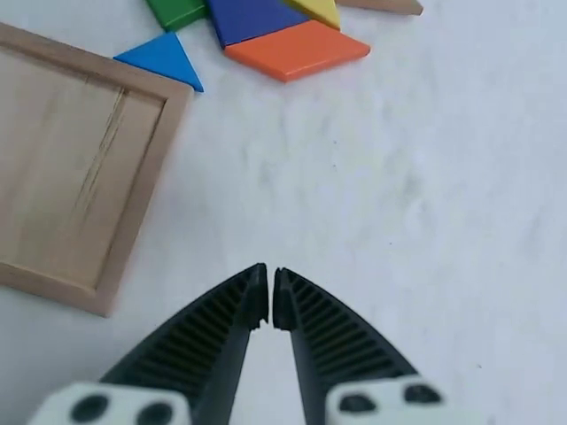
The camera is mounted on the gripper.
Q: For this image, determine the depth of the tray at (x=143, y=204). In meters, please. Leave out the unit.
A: 0.199
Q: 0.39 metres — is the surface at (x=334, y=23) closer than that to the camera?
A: yes
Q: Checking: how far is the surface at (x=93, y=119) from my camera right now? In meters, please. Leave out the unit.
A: 0.203
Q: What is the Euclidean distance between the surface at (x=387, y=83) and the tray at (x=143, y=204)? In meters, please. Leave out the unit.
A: 0.140
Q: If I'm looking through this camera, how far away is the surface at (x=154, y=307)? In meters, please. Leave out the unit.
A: 0.196
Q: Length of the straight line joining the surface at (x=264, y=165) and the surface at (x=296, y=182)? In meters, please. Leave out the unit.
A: 0.019
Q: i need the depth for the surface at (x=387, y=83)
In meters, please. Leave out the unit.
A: 0.211
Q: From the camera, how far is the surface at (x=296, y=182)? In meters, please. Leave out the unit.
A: 0.204
